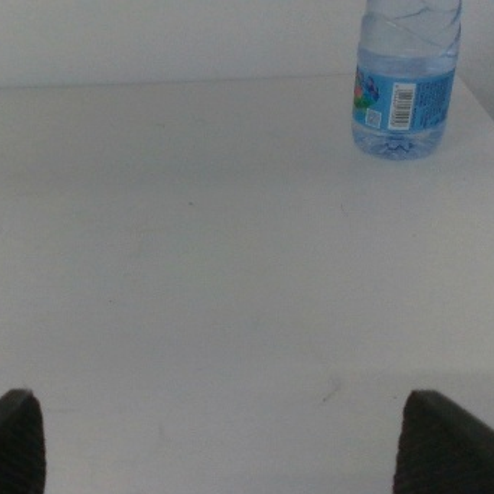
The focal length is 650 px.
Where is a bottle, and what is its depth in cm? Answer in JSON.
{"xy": [410, 26], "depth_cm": 42.2}
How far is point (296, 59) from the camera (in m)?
0.611
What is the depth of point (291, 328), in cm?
33.6
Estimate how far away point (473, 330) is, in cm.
32.8
